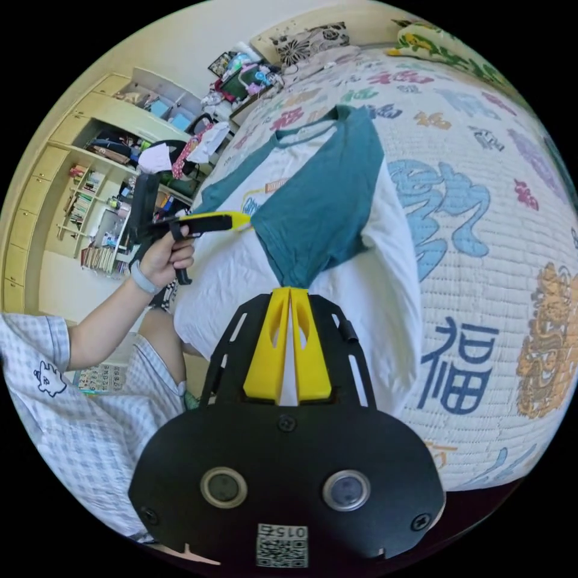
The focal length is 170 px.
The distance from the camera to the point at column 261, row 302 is 10.2 centimeters.
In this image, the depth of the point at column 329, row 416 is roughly 4.6 centimeters.
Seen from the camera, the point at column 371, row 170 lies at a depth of 15.9 centimeters.
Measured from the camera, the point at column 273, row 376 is 6.4 centimeters away.
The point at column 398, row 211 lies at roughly 13.3 centimeters from the camera.
